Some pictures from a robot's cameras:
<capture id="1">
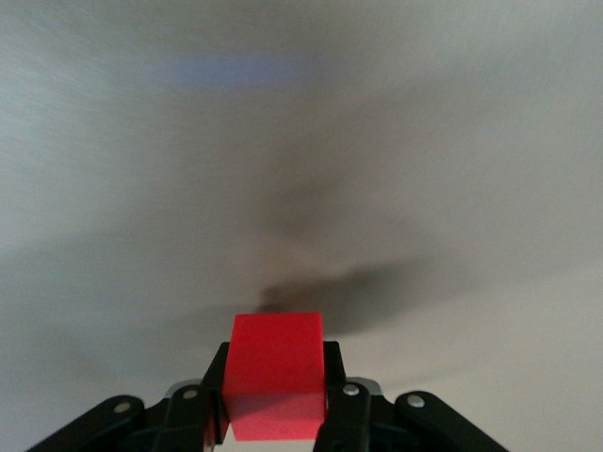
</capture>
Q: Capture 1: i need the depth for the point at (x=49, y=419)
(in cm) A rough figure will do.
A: 22 cm
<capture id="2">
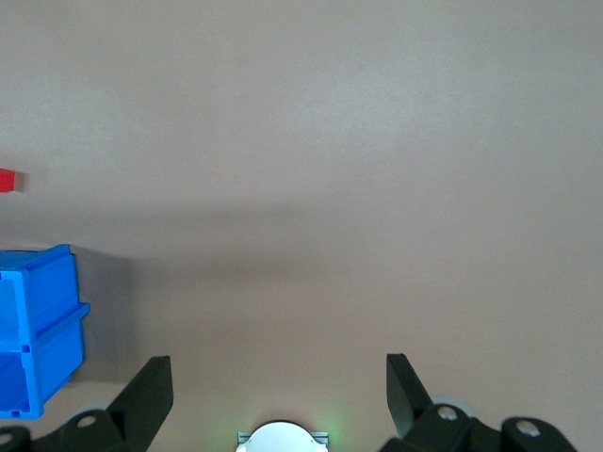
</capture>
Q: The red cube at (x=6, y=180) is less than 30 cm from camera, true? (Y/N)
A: N
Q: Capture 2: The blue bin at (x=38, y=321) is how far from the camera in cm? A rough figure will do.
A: 57 cm
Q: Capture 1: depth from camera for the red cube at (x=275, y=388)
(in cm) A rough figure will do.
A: 12 cm
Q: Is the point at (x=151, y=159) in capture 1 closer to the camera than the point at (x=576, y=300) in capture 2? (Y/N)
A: Y
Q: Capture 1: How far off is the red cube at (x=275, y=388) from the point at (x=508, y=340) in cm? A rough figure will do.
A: 12 cm
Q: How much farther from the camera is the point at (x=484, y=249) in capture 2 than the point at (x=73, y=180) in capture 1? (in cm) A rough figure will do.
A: 52 cm
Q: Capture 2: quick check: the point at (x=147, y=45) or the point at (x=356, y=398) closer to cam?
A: the point at (x=147, y=45)
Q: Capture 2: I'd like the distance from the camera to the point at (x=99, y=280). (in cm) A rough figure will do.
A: 69 cm
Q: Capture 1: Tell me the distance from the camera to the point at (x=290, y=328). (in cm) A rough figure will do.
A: 14 cm
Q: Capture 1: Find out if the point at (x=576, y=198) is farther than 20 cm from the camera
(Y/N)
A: N
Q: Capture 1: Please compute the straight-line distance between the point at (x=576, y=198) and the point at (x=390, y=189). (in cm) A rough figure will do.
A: 7 cm
